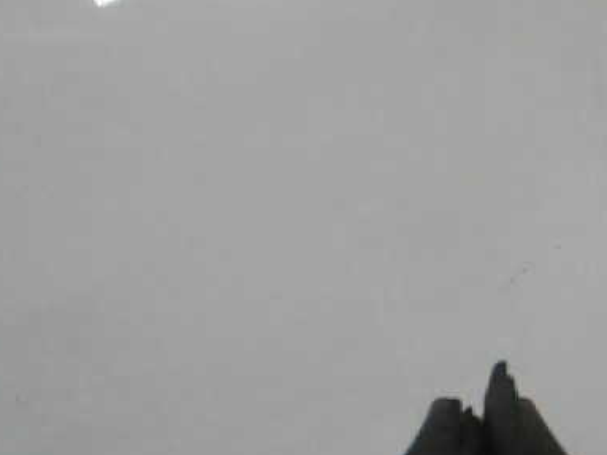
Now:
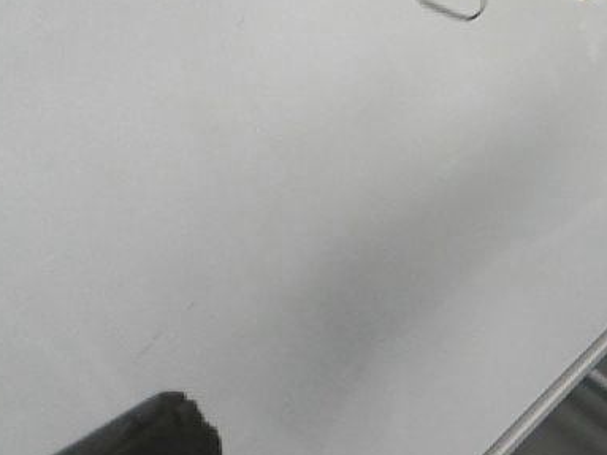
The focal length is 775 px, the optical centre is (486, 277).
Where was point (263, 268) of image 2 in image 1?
out of view
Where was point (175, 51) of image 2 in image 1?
[593, 3]
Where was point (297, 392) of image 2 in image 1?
out of view
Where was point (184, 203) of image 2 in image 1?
[571, 156]
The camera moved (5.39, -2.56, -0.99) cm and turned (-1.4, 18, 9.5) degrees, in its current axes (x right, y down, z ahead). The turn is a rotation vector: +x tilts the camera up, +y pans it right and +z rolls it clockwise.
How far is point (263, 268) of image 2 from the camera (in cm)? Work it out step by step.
Match in image 1: out of view, so can't triangulate
Depth ≈ 37.5 cm
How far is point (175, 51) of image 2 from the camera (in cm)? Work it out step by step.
Match in image 1: (593, 3)
Lens distortion: small
Without the rotation = (593, 3) rotated by (1.4, -18, -9.5) degrees = (298, -17)
Disparity in x = 298 − 175 = 123 px
Pixels from centre = 298 − 486 = -188 px
Depth = (focal length × move right − pixels from centre × move ahead) / disparity = (775 × 5.39 − (-188) × (-0.99)) / 123 = (4177.25 − 186.12) / 123 = 3991.13 / 123 = 32.4 cm
